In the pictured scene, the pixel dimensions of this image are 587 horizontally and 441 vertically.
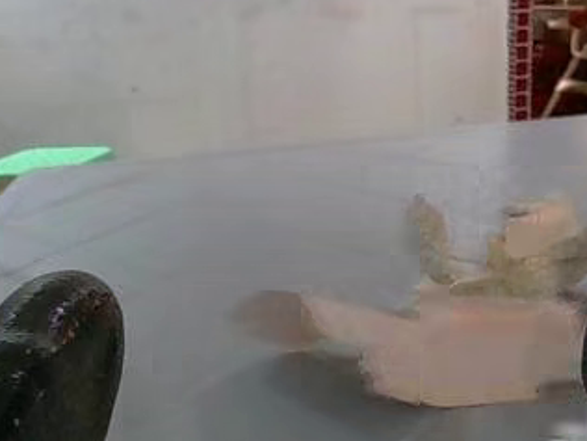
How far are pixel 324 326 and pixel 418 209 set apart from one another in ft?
0.522

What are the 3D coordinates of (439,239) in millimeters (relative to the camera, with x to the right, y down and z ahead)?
(82, 11, 427)

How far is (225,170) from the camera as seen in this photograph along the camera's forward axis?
0.782 metres

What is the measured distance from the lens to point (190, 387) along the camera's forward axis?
34.6cm

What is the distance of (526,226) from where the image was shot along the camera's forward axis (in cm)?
38.3

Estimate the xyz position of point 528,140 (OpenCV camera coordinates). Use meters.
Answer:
(0.250, -0.084, 0.805)

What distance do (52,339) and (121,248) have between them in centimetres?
49.4

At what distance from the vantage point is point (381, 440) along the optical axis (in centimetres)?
29.3

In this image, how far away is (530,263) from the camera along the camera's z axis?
0.369 meters

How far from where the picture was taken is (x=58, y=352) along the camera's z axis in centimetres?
7.8

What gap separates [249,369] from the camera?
14.12 inches

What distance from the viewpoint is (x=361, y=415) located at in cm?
31.1

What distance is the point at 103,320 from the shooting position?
3.60 inches

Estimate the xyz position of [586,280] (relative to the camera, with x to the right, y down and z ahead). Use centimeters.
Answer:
(16.6, 3.4, 42.4)
